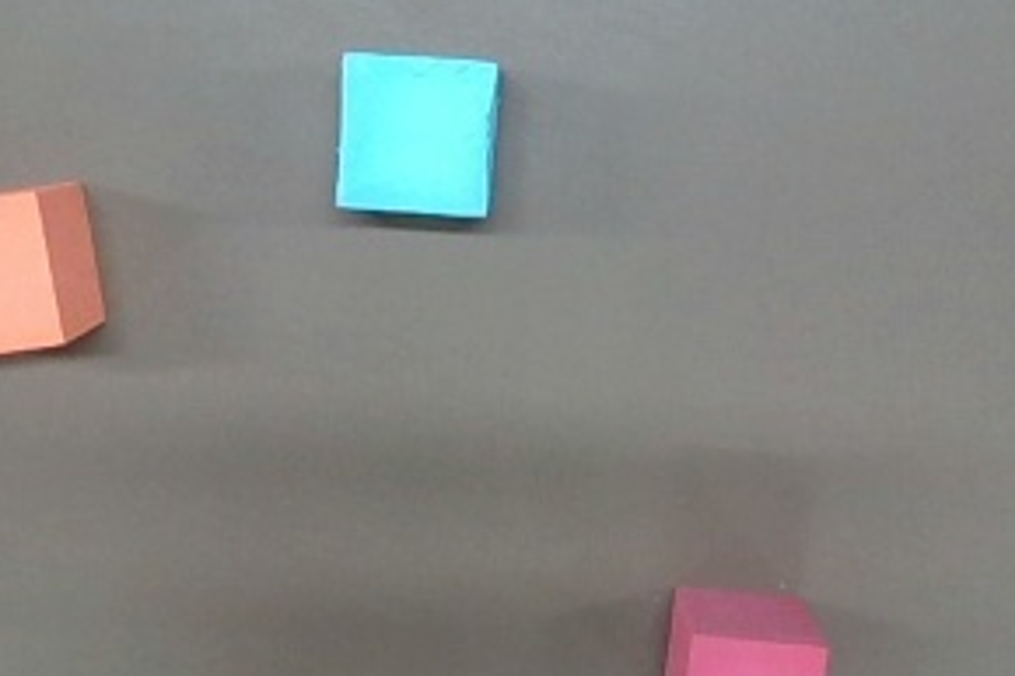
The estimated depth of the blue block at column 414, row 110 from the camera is 518 millimeters.
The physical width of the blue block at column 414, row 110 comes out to 59 millimeters.
